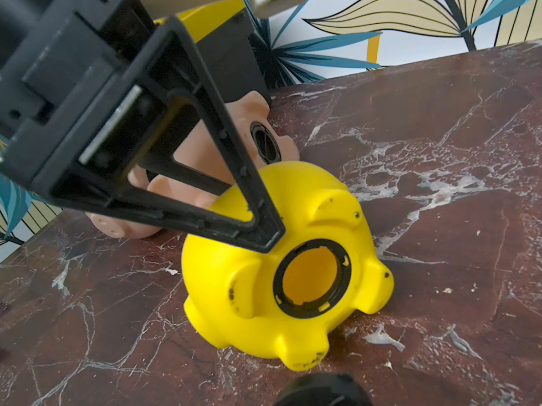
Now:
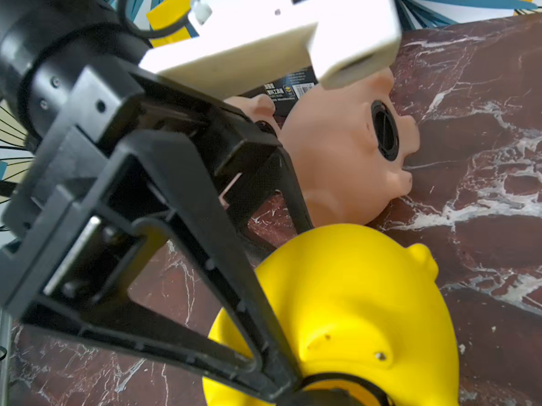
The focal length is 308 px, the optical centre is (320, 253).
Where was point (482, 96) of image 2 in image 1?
[347, 125]
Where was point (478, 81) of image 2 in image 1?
[343, 115]
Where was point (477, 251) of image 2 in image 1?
hidden
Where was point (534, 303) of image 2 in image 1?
[391, 253]
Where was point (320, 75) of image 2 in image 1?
moved
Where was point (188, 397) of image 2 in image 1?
out of view
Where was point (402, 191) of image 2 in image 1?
hidden
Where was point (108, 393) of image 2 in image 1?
out of view
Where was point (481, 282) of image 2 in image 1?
hidden
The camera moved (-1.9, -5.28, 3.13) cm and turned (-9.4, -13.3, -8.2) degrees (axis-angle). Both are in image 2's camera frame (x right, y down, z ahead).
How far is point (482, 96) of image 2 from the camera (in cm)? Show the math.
In image 1: (347, 125)
Lens distortion: small, but non-square pixels can throw off triangulation
Depth by eye ≈ 31.2 cm
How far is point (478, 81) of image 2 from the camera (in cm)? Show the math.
In image 1: (343, 115)
Lens distortion: small, but non-square pixels can throw off triangulation
Depth by eye ≈ 32.9 cm
